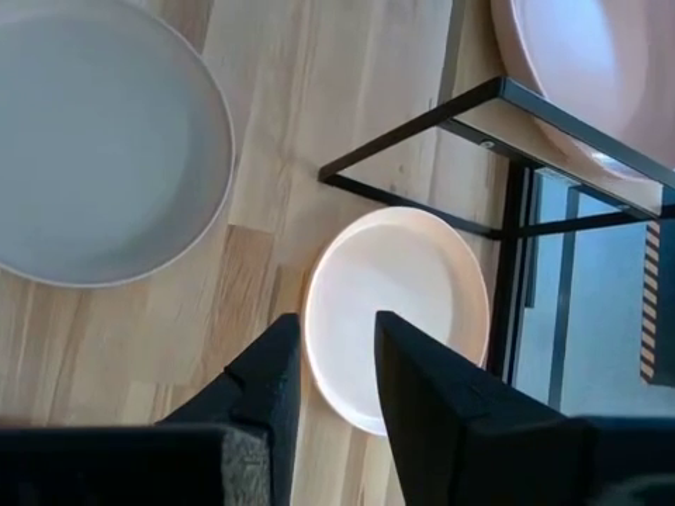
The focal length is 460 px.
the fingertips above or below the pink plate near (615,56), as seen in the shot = below
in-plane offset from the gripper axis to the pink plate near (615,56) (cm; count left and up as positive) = (-20.1, 7.3)
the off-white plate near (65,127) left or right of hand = left
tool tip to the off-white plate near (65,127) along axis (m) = 0.205
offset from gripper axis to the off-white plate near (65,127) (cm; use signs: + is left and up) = (15.9, 3.0)
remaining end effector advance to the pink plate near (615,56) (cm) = 23.4
